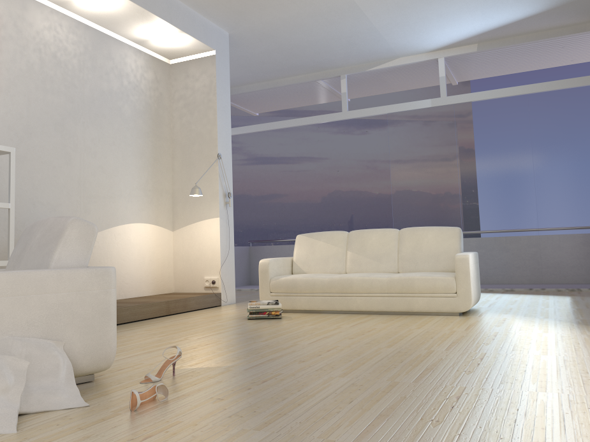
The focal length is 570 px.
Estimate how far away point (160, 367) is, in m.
2.865
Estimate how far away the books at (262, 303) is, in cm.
550.9
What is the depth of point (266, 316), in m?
5.488
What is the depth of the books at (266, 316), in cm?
549.5
